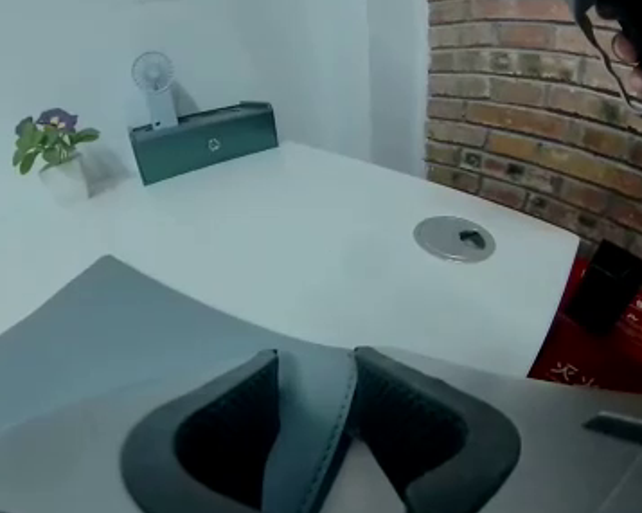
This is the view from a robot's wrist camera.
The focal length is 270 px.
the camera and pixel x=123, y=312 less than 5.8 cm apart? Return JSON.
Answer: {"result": false}
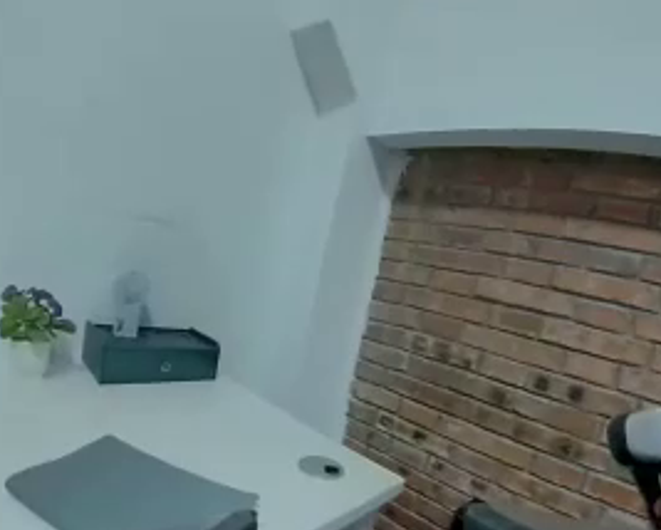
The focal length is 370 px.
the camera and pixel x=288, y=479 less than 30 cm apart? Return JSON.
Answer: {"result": false}
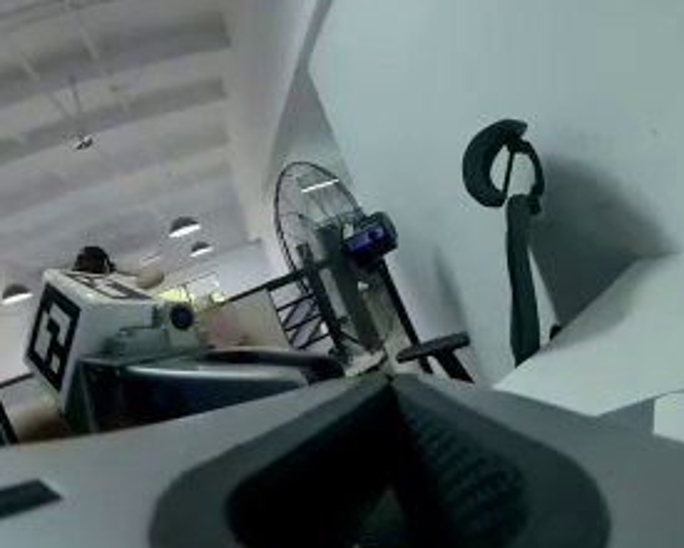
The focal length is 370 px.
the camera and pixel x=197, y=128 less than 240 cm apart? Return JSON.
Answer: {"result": false}
